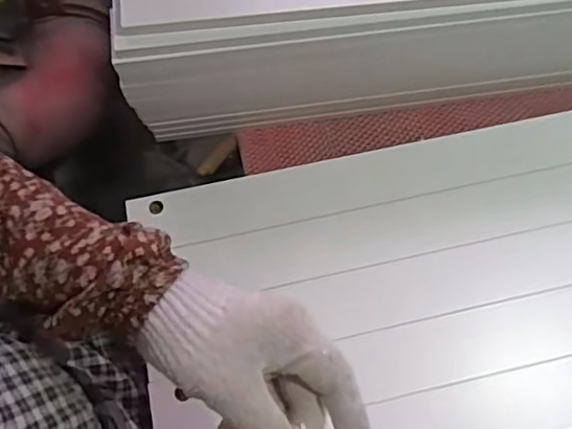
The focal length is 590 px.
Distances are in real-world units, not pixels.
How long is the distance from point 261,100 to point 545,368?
1.190ft

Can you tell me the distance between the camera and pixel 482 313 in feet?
1.85

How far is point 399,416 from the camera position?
0.54 meters

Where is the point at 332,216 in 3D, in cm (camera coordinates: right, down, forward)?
(4.6, 0.0, 59.6)

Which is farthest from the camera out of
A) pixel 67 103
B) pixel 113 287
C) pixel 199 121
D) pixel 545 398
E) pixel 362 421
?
pixel 67 103

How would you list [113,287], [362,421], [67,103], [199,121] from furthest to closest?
[67,103] → [199,121] → [362,421] → [113,287]

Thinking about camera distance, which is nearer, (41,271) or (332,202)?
(41,271)

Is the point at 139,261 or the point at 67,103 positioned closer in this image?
the point at 139,261

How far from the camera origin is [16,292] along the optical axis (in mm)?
353

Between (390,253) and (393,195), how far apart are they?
0.197 feet

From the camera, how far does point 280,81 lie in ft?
1.84

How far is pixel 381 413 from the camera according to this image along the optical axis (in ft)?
1.76

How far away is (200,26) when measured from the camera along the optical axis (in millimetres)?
488

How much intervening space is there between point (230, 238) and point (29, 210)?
259 millimetres

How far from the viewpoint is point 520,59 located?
0.58 metres

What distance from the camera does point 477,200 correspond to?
0.60 metres

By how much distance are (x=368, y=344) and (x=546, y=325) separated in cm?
16.5

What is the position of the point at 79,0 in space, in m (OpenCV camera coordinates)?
(-0.411, -0.428, 1.145)

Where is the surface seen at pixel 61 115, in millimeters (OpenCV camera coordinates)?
(-444, -196, 1150)

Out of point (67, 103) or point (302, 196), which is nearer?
point (302, 196)

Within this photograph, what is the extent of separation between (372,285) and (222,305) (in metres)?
0.26

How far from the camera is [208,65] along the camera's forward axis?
52.2 cm

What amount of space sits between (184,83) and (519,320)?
1.248ft
